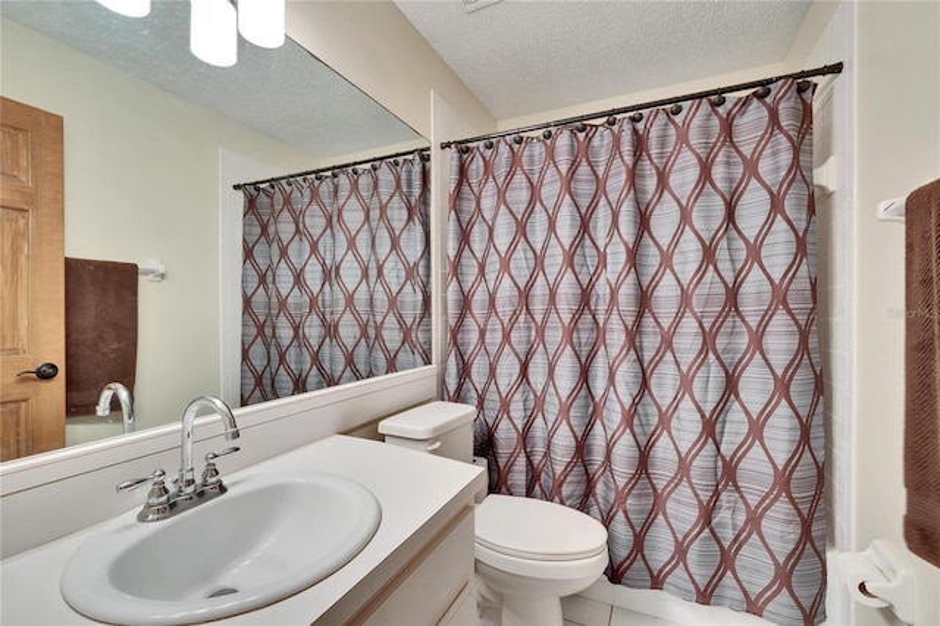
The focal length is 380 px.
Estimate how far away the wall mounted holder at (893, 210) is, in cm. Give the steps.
Edge pixels: (877, 209), (905, 209)
Actual size ≈ 5.3 cm
Size in the image = 905 - 877 = 28 px
Distance from the camera = focal length · actual size / size in the image = 380 · 5.3 / 28 = 71.9 cm
